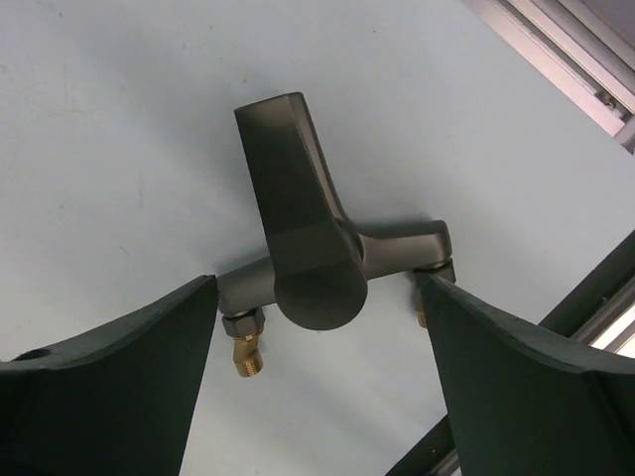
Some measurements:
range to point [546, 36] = 10.5 in
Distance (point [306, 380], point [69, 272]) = 8.3 in
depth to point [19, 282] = 12.5 in
